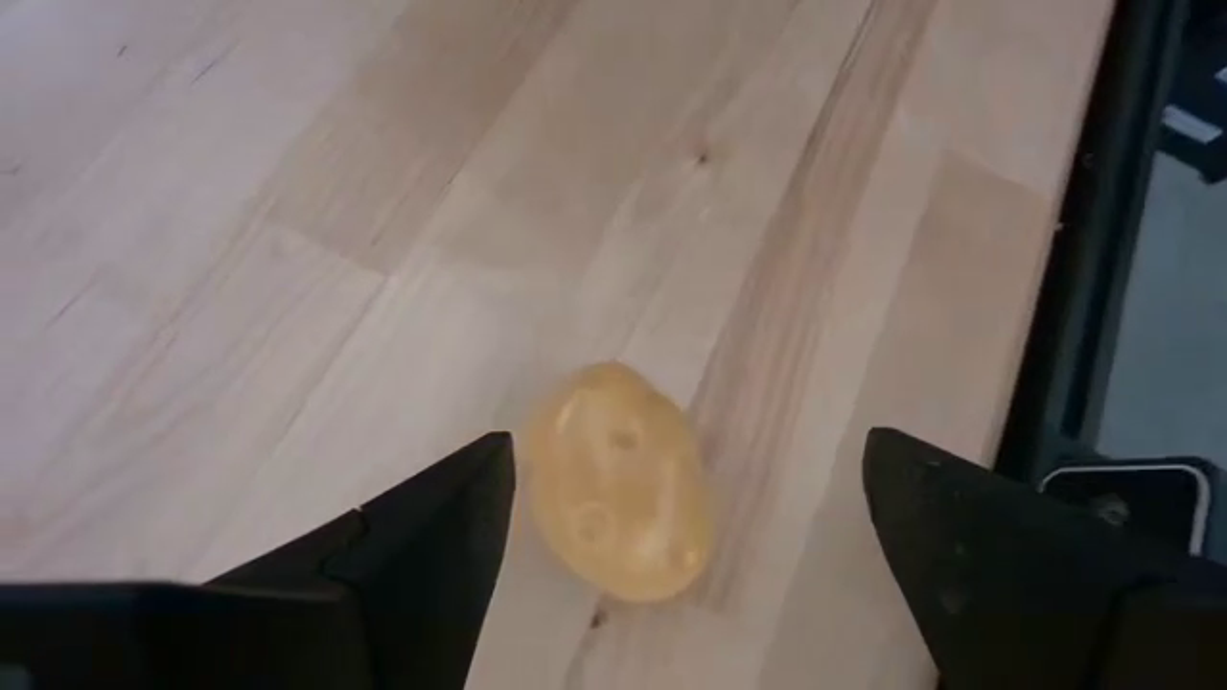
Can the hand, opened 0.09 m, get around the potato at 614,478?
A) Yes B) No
A) Yes
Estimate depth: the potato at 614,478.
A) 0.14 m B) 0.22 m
A) 0.14 m
